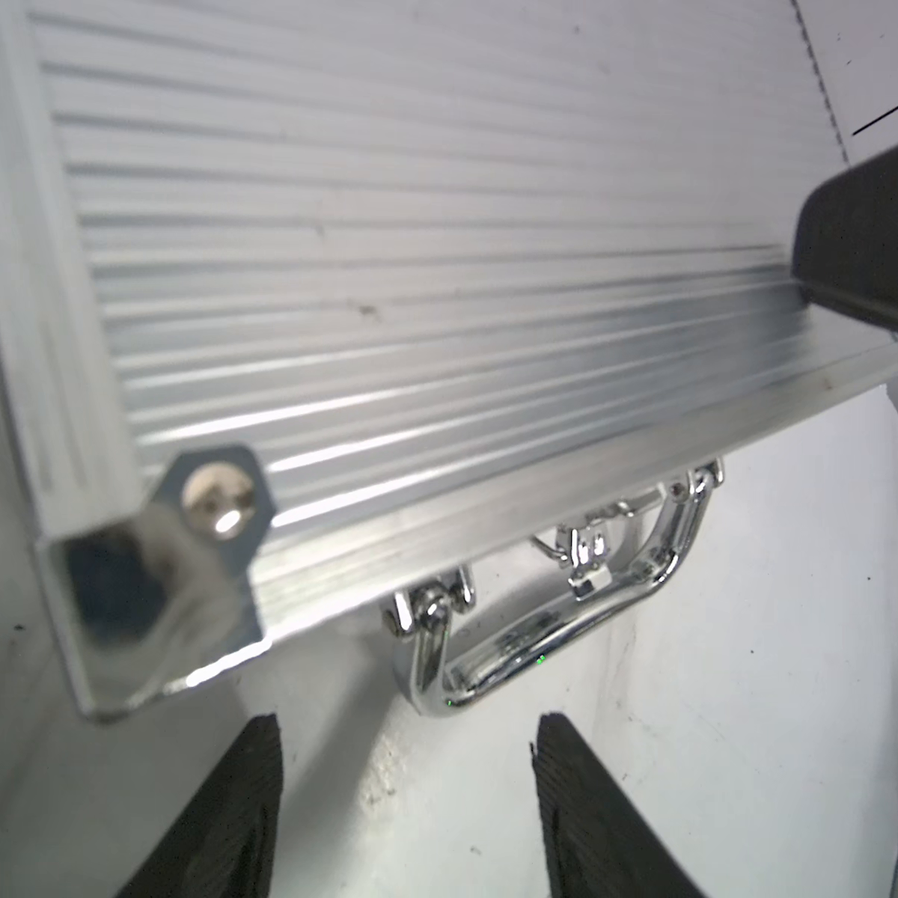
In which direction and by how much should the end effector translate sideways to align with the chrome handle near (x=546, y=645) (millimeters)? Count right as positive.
42

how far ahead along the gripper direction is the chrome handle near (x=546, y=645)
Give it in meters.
0.037

